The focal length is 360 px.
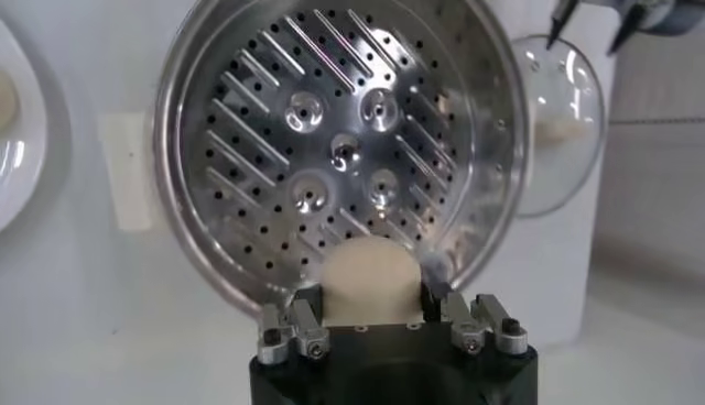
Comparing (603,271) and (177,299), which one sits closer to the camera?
(177,299)

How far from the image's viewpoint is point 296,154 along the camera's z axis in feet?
1.069

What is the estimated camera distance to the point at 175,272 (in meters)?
0.459

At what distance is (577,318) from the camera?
0.706m

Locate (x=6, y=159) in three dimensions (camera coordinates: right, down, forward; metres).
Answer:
(-0.355, -0.051, 0.365)

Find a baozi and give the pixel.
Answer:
(369, 281)

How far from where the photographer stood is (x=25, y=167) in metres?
0.368

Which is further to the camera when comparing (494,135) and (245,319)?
(245,319)

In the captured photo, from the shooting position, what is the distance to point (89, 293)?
42.9 cm

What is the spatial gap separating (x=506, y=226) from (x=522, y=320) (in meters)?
0.414

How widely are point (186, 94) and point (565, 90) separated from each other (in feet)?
1.880

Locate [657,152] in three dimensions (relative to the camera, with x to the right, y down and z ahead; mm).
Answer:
(665, -126, 792)

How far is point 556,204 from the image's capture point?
616 millimetres

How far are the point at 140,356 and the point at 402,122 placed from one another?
43.8 cm

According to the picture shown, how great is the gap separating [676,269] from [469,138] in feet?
2.544

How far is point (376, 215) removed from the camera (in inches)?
14.34

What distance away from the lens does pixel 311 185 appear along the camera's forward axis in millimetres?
336

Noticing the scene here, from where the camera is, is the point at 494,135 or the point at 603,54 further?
the point at 603,54
